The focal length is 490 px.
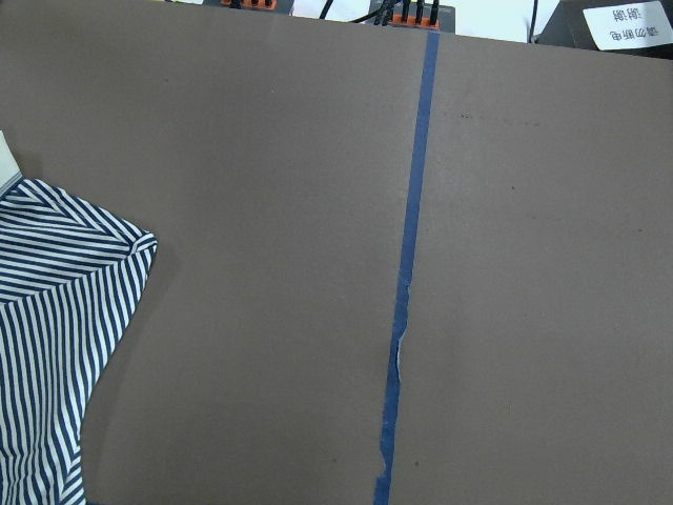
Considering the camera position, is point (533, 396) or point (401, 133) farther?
point (401, 133)

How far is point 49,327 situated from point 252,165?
0.188 metres

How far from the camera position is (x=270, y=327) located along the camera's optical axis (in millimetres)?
347

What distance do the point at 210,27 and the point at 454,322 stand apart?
0.318m

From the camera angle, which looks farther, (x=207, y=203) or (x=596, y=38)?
(x=596, y=38)

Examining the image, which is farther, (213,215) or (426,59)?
(426,59)

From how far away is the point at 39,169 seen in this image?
1.253ft

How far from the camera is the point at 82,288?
1.157ft

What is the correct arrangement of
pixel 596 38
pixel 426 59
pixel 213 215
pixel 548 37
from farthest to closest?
pixel 548 37
pixel 596 38
pixel 426 59
pixel 213 215

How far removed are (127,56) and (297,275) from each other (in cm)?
23.9

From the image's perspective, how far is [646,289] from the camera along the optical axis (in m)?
0.356

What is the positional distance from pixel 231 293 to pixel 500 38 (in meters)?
0.400

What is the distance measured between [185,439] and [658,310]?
34.6 centimetres

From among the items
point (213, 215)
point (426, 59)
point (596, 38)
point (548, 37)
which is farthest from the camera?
point (548, 37)

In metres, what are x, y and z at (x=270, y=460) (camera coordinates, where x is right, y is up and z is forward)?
(-0.045, -0.139, 0.323)

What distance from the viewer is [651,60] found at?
411 mm

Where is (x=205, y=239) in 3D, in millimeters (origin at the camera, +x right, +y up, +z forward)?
(-100, 9, 366)

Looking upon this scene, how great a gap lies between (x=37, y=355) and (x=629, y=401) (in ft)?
1.352

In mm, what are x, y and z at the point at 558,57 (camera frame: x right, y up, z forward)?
(187, 164, 411)

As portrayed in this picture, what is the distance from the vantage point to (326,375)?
13.32 inches

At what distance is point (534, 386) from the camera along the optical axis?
1.105 ft

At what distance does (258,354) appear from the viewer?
342 millimetres

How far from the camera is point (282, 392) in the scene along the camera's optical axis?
335 millimetres
